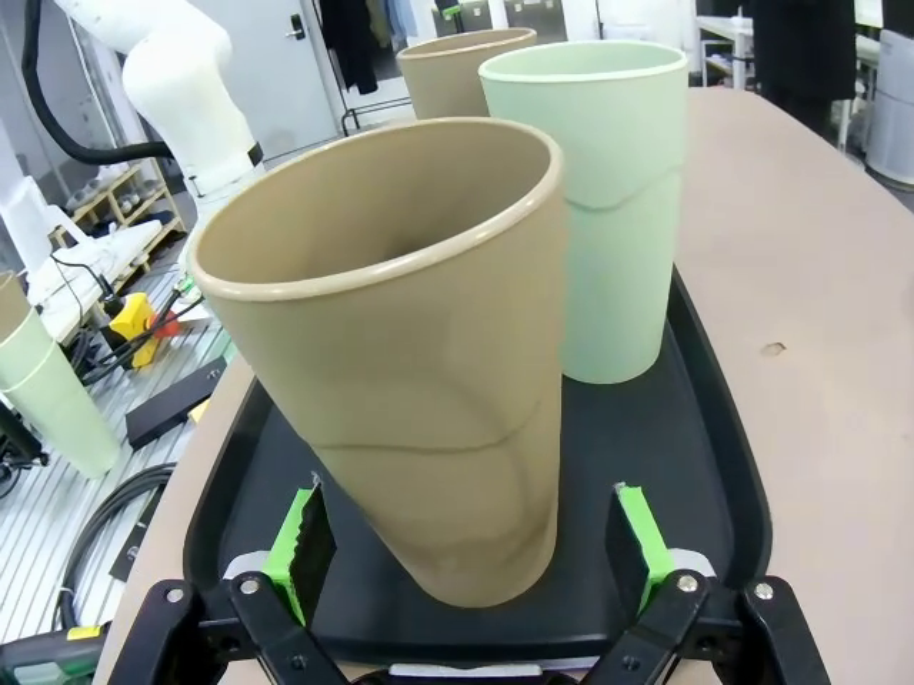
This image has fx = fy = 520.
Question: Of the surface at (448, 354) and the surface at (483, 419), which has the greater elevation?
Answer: the surface at (448, 354)

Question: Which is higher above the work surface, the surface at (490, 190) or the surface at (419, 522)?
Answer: the surface at (490, 190)

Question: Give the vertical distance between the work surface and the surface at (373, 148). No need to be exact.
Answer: 16 cm

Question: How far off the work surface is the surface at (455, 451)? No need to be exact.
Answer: 11 cm

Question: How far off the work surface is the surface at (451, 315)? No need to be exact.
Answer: 15 cm

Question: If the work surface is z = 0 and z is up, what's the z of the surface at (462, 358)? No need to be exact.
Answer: 14 cm

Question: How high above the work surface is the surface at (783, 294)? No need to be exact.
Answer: 0 cm

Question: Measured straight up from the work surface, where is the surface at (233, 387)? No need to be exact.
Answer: 0 cm

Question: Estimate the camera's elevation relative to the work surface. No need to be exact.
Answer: 20 cm

